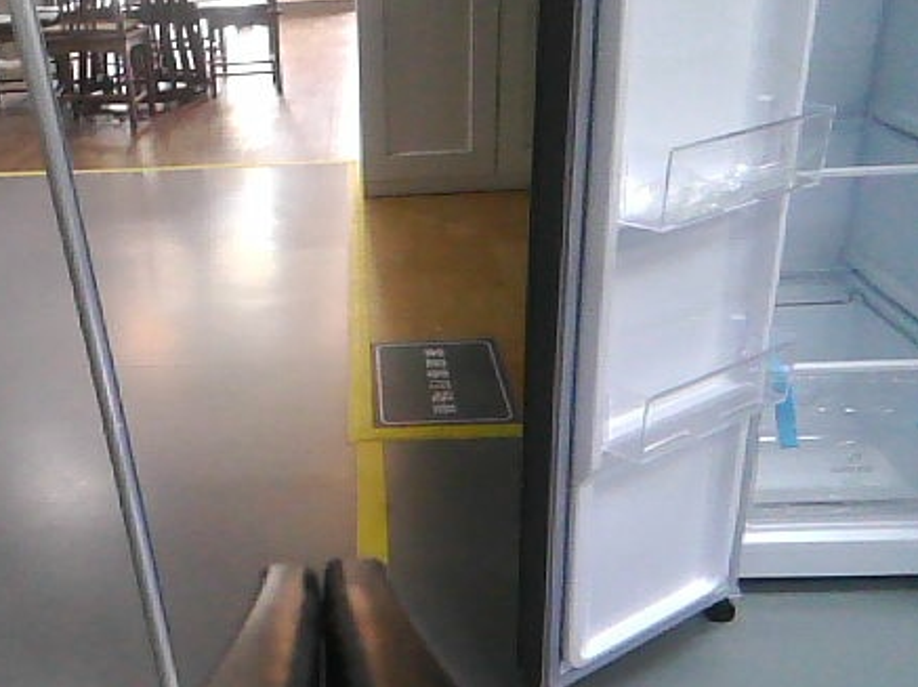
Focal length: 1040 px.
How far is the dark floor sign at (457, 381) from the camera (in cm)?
228.3
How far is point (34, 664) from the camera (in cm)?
152.3
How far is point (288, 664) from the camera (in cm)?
9.1
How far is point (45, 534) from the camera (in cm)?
184.1
